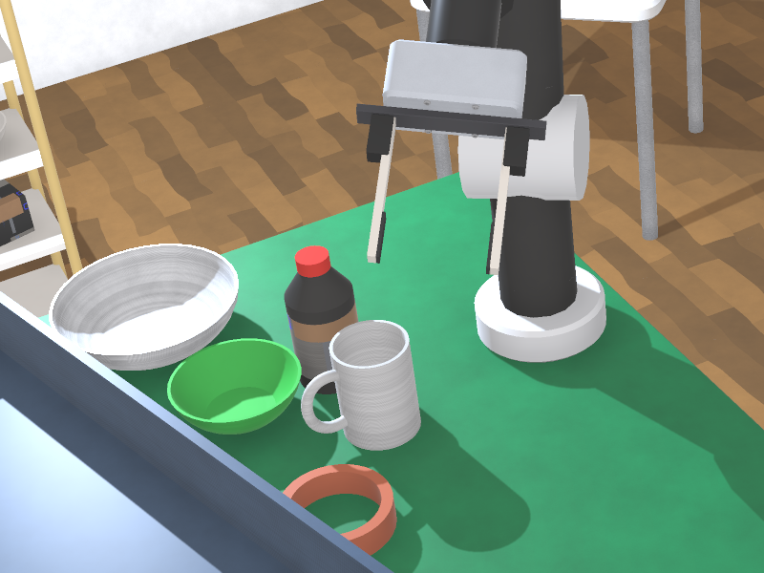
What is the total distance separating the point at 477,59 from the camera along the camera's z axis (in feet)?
4.075

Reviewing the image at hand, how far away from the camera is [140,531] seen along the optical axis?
4.791 ft

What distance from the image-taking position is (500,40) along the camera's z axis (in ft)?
4.768

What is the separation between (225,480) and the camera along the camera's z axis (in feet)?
4.651

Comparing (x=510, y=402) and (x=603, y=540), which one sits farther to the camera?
(x=510, y=402)

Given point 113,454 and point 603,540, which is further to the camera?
point 113,454

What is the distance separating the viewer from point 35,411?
5.298 ft

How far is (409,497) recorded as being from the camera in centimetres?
145.8

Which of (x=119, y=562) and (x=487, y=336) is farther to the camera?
(x=487, y=336)

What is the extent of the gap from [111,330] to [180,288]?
81 mm

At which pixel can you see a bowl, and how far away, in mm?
(146, 305), 1730 mm

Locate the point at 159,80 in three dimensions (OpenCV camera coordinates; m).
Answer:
(-0.493, -0.455, 3.898)

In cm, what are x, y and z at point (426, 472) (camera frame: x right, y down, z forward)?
(3.7, 15.6, 148.1)

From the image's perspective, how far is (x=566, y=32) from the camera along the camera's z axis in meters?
3.840

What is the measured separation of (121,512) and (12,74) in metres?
1.272

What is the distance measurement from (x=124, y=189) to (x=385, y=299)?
1.911m

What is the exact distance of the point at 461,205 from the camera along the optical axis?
1.817m

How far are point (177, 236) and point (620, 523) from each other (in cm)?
205.8
